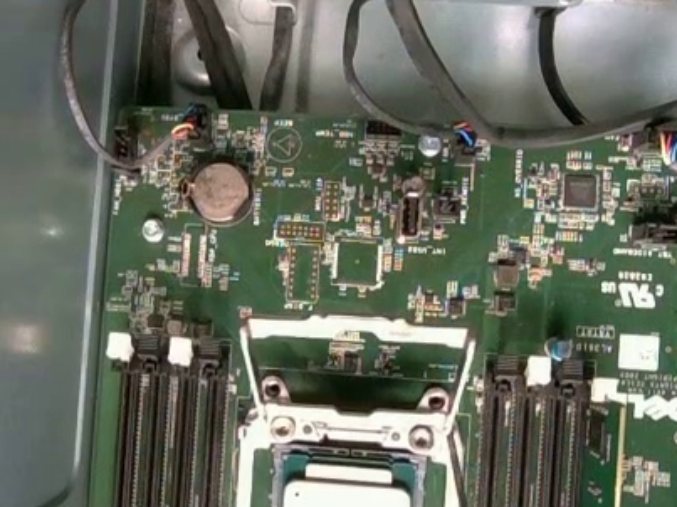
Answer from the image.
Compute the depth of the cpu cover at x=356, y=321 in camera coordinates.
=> 227mm
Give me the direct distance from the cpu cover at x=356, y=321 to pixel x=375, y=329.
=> 7mm
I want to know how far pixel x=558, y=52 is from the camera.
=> 246mm
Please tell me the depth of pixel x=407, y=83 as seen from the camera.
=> 248mm
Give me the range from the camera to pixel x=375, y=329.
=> 226mm
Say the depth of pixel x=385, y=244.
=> 230mm
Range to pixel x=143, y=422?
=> 226mm
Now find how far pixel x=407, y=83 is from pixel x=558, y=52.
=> 56mm
